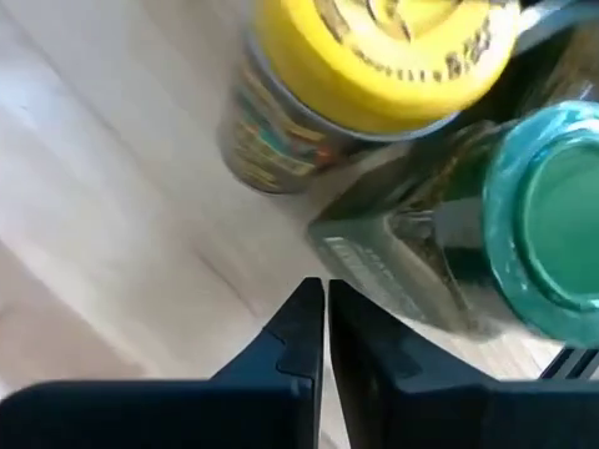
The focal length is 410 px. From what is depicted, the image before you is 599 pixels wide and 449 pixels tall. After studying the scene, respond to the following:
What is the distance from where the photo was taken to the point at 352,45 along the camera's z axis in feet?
0.204

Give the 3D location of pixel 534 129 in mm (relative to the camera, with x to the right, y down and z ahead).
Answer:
(41, -17, 72)

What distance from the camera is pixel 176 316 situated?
7.86 inches

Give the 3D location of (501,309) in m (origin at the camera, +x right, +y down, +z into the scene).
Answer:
(0.036, 0.015, 0.073)

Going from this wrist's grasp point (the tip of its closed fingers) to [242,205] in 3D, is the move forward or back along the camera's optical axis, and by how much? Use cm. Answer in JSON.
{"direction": "forward", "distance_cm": 10.1}

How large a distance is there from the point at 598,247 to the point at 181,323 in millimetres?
176

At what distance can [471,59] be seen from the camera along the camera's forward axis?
0.221ft

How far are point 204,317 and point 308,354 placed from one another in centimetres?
14.9

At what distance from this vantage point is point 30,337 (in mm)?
183

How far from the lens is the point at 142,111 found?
199mm

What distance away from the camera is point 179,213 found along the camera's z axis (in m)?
0.202

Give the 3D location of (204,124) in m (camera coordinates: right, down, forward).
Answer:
(-0.049, -0.052, 0.207)

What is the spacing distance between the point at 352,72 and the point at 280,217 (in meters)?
0.155

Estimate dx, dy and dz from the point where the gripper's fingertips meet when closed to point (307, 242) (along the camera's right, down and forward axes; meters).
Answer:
(-0.003, -0.010, 0.109)

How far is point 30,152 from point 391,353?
0.639ft

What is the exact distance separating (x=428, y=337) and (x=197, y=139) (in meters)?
0.149

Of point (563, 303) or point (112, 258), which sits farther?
point (112, 258)

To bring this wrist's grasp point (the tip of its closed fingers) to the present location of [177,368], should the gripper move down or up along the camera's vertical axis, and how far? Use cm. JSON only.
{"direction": "down", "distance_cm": 5.3}

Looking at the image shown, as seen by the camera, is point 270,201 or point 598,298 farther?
point 270,201

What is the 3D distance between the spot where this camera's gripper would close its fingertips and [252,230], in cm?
10.8

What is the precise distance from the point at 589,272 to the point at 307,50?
0.204ft

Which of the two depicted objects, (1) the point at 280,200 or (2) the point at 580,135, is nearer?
(2) the point at 580,135

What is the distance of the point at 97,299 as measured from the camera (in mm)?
191

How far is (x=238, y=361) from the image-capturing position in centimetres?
6.3

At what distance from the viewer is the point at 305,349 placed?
66mm
